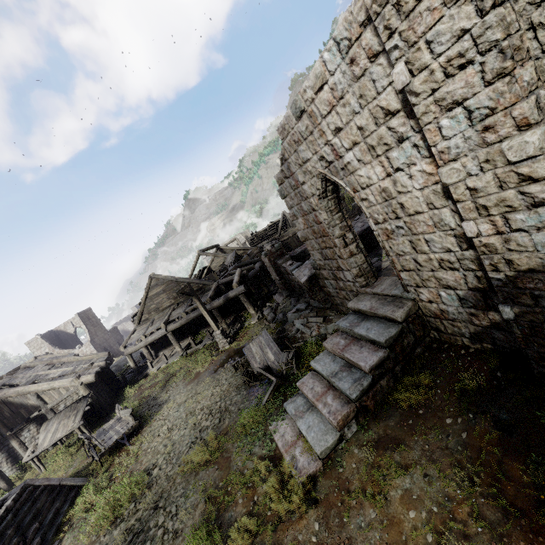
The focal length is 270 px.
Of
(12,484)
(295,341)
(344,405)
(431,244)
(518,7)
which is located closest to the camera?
(518,7)

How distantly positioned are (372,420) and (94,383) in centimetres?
2039

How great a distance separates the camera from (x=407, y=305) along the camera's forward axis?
7312 mm

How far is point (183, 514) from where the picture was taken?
23.8 ft

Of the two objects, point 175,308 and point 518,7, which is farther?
point 175,308

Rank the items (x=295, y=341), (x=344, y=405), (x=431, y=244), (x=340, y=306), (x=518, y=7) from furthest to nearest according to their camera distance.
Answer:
1. (x=295, y=341)
2. (x=340, y=306)
3. (x=344, y=405)
4. (x=431, y=244)
5. (x=518, y=7)

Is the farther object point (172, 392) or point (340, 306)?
point (172, 392)

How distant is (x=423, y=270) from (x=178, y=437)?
10899 mm

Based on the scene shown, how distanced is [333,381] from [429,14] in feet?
24.7

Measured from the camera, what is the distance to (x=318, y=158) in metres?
7.46

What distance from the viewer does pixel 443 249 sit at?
5.66 metres

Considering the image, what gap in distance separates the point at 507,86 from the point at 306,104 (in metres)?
4.45

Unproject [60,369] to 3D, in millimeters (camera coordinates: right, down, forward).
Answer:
(-15677, 7160, 20188)

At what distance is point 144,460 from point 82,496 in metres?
2.97

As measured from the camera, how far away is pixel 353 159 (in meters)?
6.38

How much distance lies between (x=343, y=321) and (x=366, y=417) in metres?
2.97

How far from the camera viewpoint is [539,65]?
3096 millimetres

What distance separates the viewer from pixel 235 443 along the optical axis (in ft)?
28.8

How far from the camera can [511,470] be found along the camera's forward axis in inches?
172

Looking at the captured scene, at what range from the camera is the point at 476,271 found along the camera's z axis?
530 cm

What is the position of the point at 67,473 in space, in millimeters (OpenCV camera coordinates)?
(-10111, 9943, 13453)

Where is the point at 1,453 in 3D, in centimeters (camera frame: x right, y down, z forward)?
(-1700, 1134, 1708)

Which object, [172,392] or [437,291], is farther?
[172,392]
